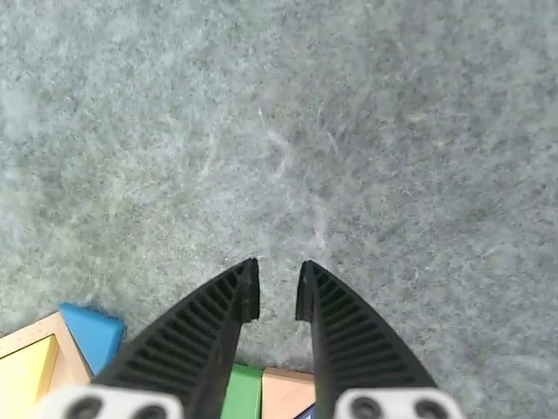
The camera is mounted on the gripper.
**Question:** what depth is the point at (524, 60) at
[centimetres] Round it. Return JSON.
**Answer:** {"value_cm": 16}

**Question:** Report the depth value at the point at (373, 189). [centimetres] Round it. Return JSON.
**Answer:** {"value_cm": 18}

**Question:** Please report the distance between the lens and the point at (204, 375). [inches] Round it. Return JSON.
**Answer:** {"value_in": 3}

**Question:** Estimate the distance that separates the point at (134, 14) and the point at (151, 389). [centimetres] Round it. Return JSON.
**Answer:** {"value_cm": 19}

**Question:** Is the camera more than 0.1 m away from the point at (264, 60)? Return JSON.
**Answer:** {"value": true}

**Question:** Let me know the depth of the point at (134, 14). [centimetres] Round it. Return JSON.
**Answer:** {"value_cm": 20}

